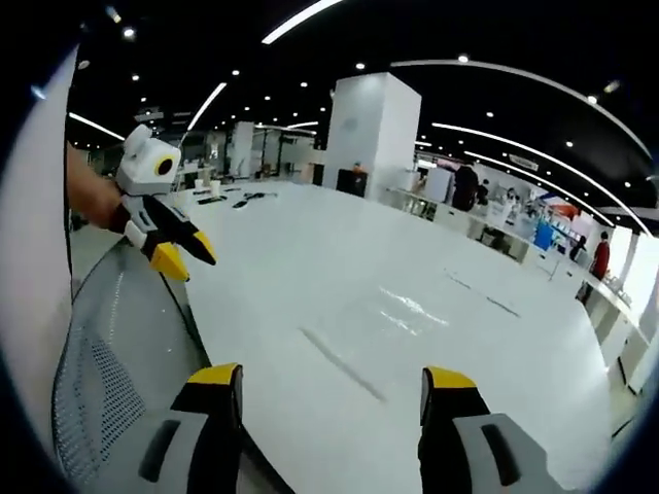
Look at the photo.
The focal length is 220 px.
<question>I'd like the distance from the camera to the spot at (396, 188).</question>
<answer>2.682 m</answer>
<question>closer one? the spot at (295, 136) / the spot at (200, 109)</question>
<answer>the spot at (200, 109)</answer>
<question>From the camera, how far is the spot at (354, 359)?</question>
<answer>0.275 m</answer>
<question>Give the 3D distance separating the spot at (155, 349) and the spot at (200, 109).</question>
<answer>6.317 m</answer>
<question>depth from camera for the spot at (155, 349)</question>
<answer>0.206 m</answer>
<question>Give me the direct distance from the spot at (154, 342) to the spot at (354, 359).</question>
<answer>0.283 m</answer>
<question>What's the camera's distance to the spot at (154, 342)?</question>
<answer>0.214 m</answer>
